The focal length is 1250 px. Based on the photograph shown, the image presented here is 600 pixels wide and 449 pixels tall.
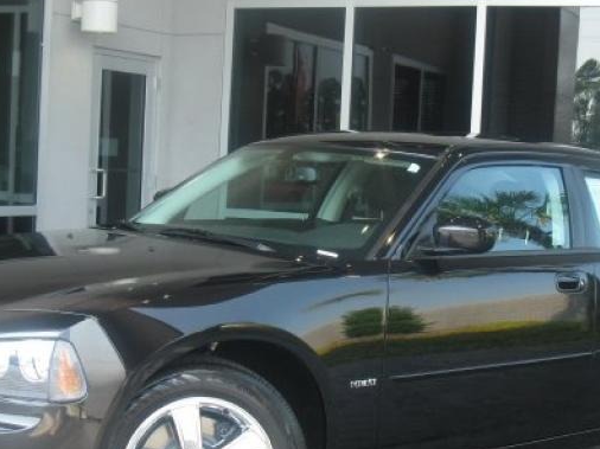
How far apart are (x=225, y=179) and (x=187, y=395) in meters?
1.73

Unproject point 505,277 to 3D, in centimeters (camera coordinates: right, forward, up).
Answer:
(82, 496, -21)

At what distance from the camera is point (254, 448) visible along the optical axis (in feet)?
13.8

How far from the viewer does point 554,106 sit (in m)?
10.1

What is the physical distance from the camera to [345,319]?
4.42m

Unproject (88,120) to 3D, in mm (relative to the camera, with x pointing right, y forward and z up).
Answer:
(-1795, 10698, 885)

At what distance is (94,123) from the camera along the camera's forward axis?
1098 centimetres

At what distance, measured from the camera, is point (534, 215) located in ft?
17.3

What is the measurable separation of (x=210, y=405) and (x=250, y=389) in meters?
0.15

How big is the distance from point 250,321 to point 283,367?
313 mm

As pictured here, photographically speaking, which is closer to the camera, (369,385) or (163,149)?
(369,385)

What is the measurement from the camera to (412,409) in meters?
4.62

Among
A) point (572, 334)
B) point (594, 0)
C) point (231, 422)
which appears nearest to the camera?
point (231, 422)

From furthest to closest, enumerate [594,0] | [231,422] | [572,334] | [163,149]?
[163,149] > [594,0] > [572,334] > [231,422]

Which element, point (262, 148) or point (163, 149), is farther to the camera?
point (163, 149)

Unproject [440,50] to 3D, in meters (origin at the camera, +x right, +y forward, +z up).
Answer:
(1.19, 10.56, 1.47)

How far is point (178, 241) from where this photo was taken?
4.88 meters

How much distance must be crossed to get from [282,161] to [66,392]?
6.43 ft

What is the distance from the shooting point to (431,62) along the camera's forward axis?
10.6 metres

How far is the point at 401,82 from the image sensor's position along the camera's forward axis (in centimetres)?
1075

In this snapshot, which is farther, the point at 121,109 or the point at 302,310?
the point at 121,109

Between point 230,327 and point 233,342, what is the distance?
0.15 meters

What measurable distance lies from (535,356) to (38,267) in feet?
6.57
